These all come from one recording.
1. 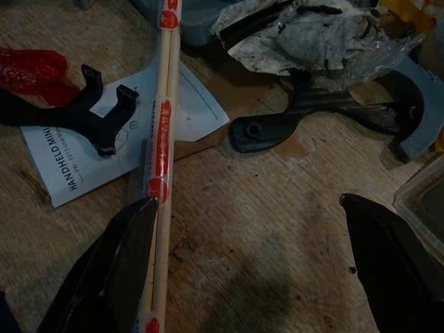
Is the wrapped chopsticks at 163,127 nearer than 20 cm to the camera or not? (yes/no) yes
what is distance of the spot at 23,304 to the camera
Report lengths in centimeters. approx. 12.2 cm
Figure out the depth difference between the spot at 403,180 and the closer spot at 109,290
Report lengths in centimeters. approx. 8.6 cm
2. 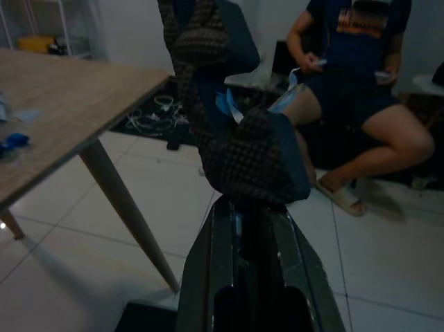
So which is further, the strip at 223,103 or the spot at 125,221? the spot at 125,221
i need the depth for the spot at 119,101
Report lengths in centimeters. approx. 44.1 cm
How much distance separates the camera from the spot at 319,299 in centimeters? approx. 6.3 cm
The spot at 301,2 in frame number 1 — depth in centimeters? approx. 15.0 cm
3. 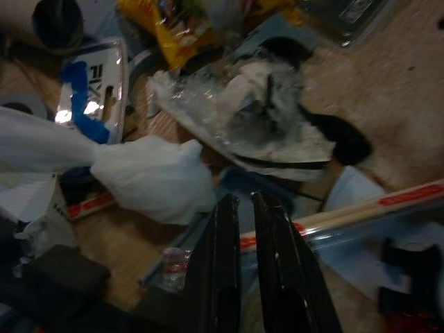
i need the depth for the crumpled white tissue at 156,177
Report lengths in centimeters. approx. 13.8 cm
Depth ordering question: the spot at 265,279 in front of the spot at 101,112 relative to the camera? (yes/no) yes
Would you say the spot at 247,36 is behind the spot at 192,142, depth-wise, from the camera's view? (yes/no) yes
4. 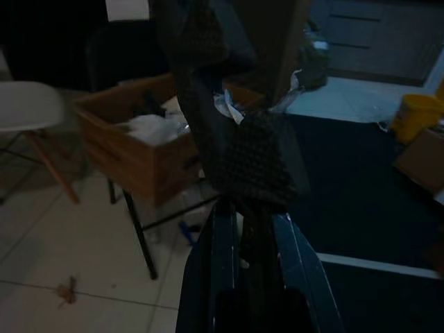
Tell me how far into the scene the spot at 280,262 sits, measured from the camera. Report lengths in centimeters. approx. 7.0 cm
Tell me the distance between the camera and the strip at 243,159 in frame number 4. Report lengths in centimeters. approx. 8.3 cm
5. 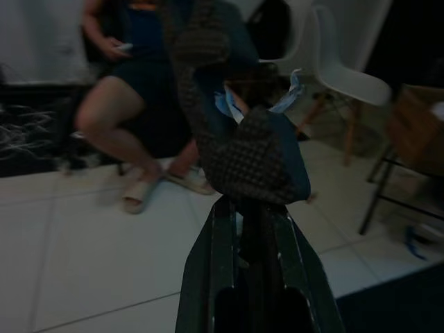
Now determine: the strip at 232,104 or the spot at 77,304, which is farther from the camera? the spot at 77,304
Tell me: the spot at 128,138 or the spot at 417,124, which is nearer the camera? the spot at 417,124
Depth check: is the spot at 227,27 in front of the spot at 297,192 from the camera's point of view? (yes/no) no
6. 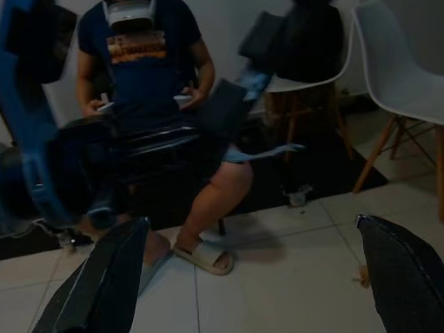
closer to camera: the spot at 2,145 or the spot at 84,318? the spot at 84,318
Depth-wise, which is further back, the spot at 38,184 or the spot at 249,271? the spot at 249,271
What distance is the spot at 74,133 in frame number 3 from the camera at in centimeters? approx. 15.0 cm
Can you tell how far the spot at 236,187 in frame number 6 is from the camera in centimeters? approx. 98.3 cm
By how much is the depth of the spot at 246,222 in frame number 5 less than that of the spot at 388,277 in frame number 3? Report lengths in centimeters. 4.8 cm
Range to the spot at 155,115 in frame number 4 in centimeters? approx. 68.6 cm
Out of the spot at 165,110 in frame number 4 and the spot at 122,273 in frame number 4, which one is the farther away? the spot at 122,273 in frame number 4
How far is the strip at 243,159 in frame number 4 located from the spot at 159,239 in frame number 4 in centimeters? approx. 98.8 cm
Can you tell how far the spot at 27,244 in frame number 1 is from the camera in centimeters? approx. 13.1 cm
